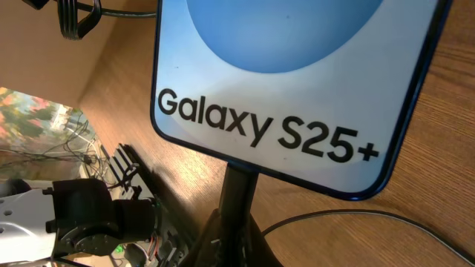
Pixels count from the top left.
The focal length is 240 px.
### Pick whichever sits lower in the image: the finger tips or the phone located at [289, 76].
The finger tips.

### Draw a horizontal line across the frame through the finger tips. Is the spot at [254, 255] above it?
No.

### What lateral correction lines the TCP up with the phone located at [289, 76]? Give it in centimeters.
Right 1.4cm.

